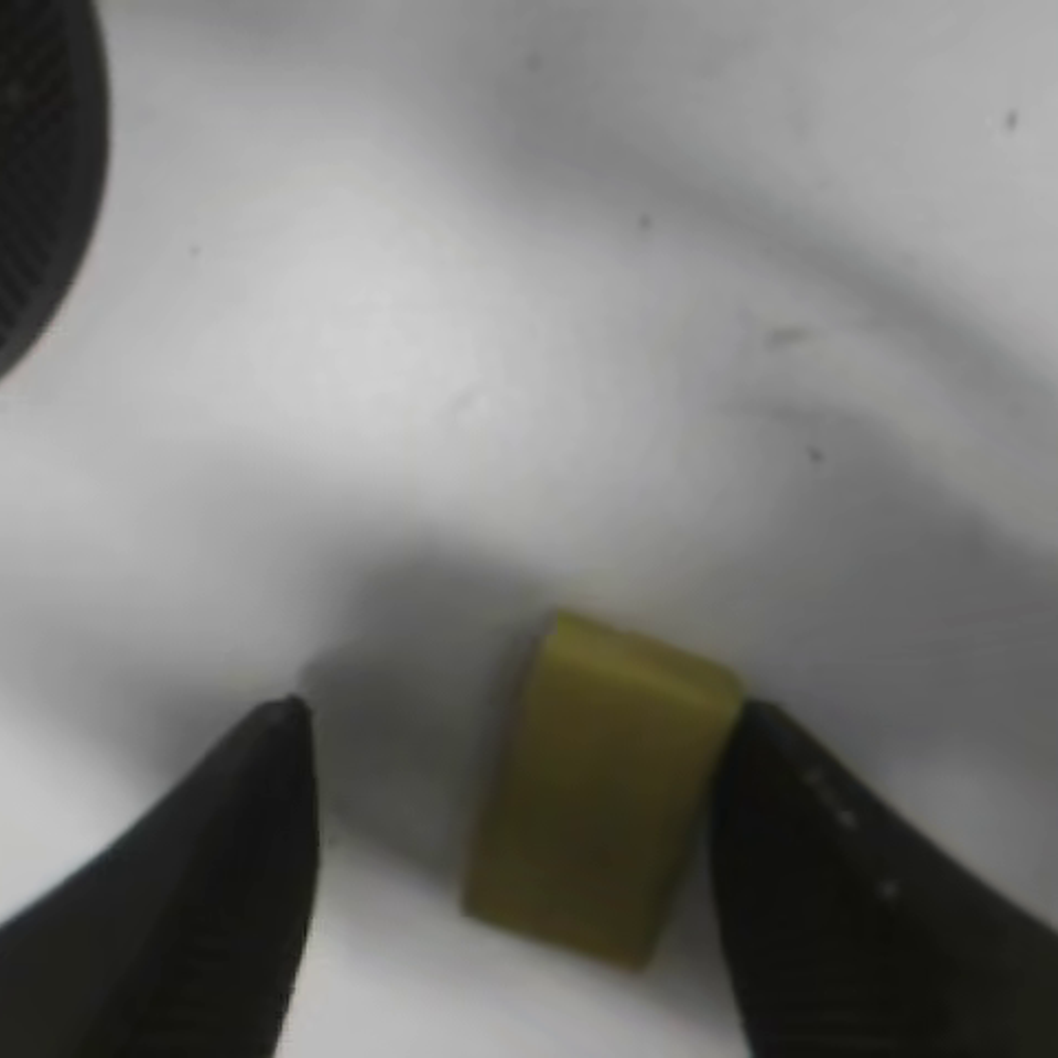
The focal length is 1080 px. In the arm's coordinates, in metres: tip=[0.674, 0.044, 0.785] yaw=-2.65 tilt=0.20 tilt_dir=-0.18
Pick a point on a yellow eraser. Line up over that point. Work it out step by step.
Yellow eraser: at (598, 805)
Going straight down, the gripper lands at: (512, 807)
Offset right in the image ~ 0.010 m
Offset up in the image ~ 0.002 m
Image right, in the arm's axes = (cos(yaw), sin(yaw)) = (cos(-2.65), sin(-2.65)) = (-0.882, -0.472)
Image up, in the arm's axes = (-sin(yaw), cos(yaw)) = (0.472, -0.882)
Move = offset right * image right + offset up * image up = 0.010 * (-0.882, -0.472) + 0.002 * (0.472, -0.882) = (-0.008, -0.006) m
Goal = tip + move = (0.674, 0.044) + (-0.008, -0.006) = (0.666, 0.038) m
Length of the move = sqrt((-0.008)**2 + (-0.006)**2) = 0.010 m
Lined up before the move (within 0.02 m)? 0.010 < 0.02, so yes
